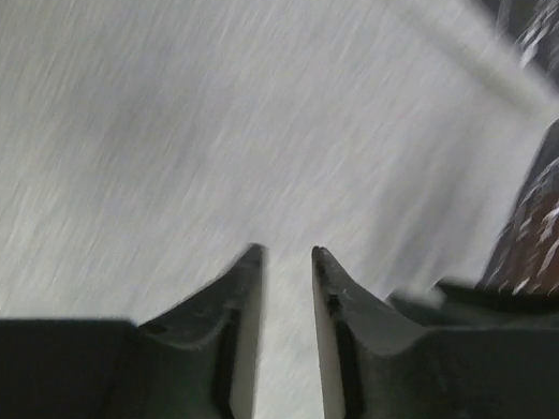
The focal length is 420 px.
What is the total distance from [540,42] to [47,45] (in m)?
0.359

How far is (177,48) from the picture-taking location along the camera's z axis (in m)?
0.185

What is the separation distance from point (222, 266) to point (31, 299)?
9.1 cm

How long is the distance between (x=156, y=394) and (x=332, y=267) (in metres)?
0.078

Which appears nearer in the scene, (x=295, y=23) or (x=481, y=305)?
(x=295, y=23)

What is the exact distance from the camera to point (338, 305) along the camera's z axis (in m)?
0.090

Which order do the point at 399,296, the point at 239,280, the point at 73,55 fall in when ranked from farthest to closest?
the point at 399,296 > the point at 73,55 > the point at 239,280

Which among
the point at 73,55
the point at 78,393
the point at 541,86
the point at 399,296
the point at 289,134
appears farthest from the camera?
the point at 541,86

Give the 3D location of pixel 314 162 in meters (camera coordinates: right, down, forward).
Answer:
(0.021, -0.028, 0.246)

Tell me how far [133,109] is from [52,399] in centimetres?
17.0

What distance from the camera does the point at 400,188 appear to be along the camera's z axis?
29.4cm

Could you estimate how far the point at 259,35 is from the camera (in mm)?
203

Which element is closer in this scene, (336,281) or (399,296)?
(336,281)

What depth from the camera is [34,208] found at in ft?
0.574

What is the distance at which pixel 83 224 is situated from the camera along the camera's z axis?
187 mm

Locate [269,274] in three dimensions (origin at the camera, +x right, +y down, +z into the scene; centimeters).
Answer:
(-0.6, 3.9, 25.4)

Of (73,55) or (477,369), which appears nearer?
(477,369)

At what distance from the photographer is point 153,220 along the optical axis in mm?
204

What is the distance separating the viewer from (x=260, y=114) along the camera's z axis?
217 millimetres

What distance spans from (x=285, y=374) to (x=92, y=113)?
208 millimetres

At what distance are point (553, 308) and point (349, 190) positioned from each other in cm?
16.1

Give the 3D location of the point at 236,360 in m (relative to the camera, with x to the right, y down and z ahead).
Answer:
(-0.008, 0.028, 0.078)

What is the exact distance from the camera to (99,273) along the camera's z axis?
0.650 ft
